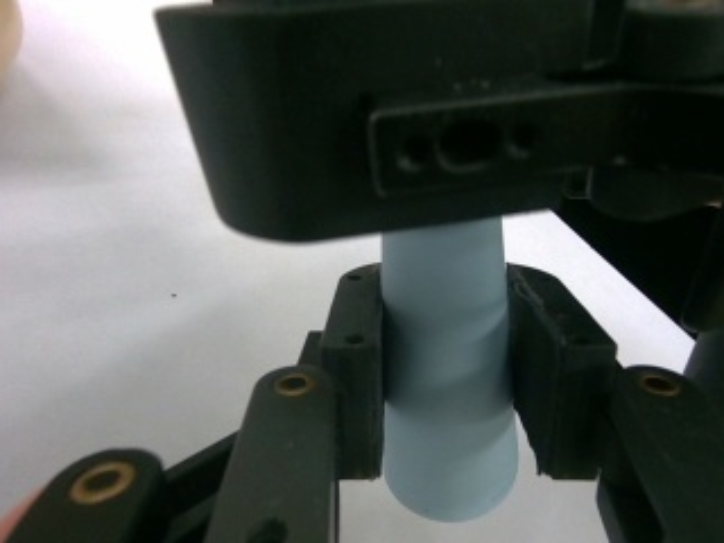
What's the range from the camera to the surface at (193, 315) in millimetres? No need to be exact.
163 mm

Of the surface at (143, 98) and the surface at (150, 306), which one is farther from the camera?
the surface at (143, 98)

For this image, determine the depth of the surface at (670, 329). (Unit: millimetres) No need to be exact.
362 mm

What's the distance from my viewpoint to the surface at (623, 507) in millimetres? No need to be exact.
64 mm

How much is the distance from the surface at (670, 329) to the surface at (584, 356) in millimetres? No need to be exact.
360 mm

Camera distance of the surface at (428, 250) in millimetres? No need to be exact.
83 mm

